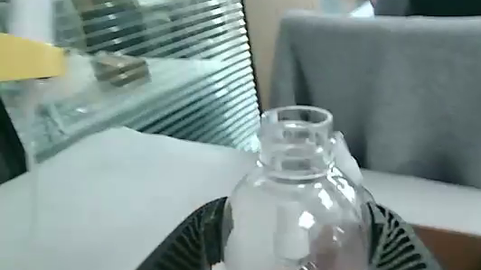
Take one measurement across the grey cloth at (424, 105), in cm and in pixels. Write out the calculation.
Actual size ≈ 21.5 cm
Endpoints: (424, 18), (424, 177)
Size in pixels = 177 − 18 = 159 px
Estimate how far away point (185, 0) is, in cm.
119.7
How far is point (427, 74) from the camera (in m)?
0.511
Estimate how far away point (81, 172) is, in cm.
66.2
